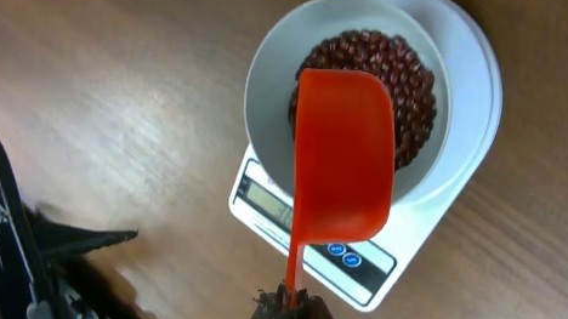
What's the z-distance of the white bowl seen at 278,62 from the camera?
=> around 24.5 centimeters
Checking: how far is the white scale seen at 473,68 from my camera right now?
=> around 22.0 centimeters
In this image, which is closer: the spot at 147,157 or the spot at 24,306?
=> the spot at 24,306
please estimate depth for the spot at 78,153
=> around 47.2 centimeters
